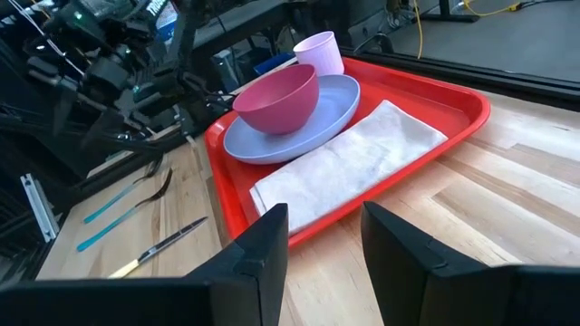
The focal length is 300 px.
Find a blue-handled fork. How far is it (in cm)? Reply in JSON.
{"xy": [151, 170], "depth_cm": 63.0}
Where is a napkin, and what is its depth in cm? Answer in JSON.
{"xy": [337, 171], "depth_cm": 36.9}
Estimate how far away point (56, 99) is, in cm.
44.5
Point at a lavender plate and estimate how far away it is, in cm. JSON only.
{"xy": [256, 148], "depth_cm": 49.9}
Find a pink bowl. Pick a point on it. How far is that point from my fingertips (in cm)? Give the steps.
Where the fingertips would meet: pixel (324, 213), depth: about 10.9 cm
Pink bowl: pixel (275, 105), depth: about 42.2 cm
Forward = object depth - fingertip depth = 42.2 - 10.9 = 31.3 cm
Right of the fingertips: about -4.1 cm
Down from the fingertips: about -10.2 cm
Distance = sqrt(forward^2 + right^2 + down^2) = sqrt(31.3^2 + (-4.1)^2 + (-10.2)^2) = 33.2 cm
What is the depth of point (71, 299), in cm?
3.5
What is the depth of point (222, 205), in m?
0.397
